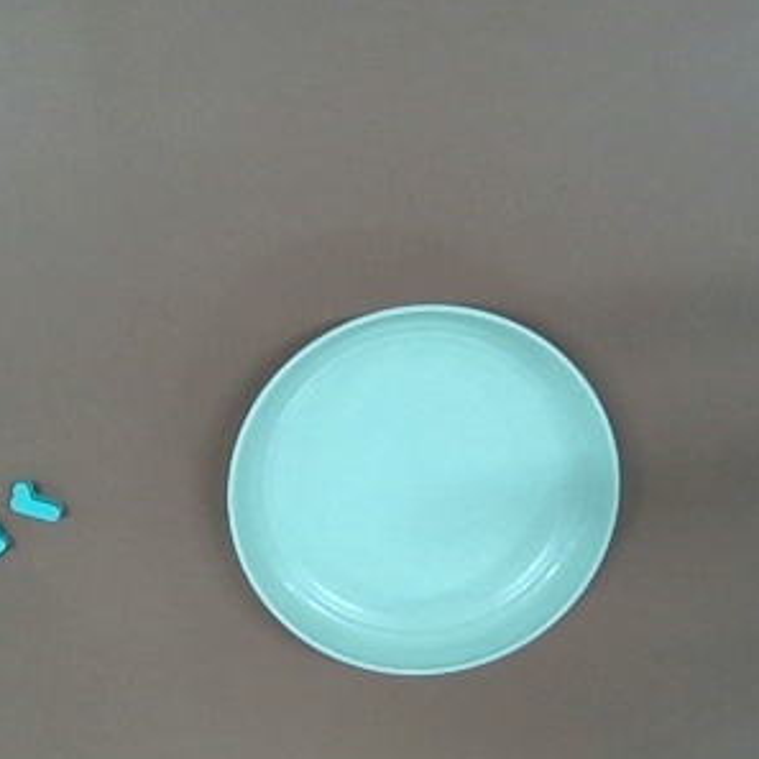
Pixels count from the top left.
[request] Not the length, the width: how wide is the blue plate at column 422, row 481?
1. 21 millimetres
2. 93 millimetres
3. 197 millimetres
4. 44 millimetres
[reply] 3. 197 millimetres
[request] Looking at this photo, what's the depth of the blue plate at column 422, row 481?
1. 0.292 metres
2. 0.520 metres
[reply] 2. 0.520 metres
